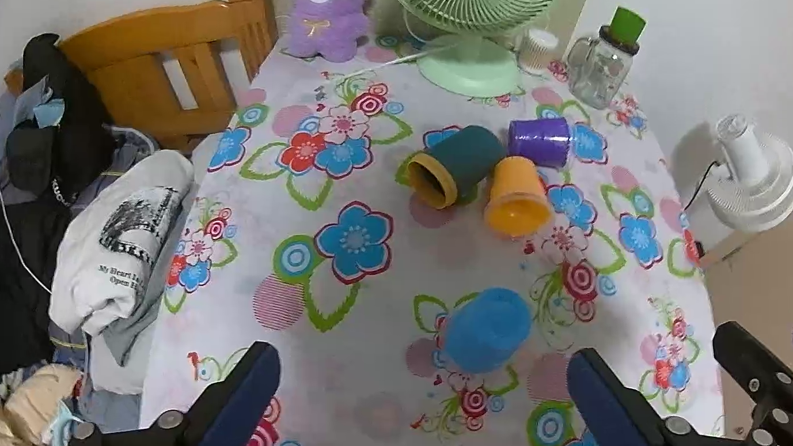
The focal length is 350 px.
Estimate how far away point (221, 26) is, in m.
0.49
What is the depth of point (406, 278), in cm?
36.4
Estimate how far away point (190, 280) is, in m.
0.33
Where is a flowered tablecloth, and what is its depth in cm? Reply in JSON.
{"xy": [361, 304], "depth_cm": 34.6}
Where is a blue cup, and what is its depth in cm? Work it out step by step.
Position in the image: (488, 330)
Edges: (458, 304), (513, 353)
Span in the image = sqrt((513 - 458)^2 + (353 - 304)^2) = 74 px
Actual span: about 6.0 cm
Depth = focal length * actual span / span in the image = 350 * 6.0 / 74 = 28.4 cm
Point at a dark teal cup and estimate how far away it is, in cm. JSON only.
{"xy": [456, 174], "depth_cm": 36.8}
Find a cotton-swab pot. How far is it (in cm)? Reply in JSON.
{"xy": [537, 50], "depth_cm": 51.8}
